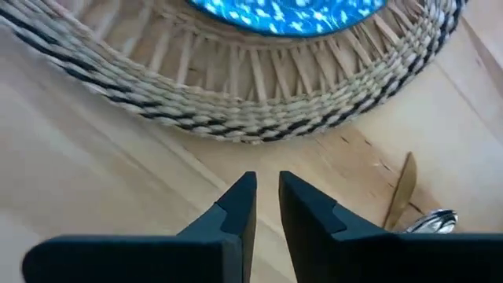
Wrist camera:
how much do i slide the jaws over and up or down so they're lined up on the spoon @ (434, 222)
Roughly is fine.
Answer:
143 mm to the right / 82 mm down
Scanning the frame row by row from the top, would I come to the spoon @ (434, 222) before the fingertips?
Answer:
no
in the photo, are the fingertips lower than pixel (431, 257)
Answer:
no
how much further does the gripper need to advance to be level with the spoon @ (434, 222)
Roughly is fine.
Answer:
80 mm
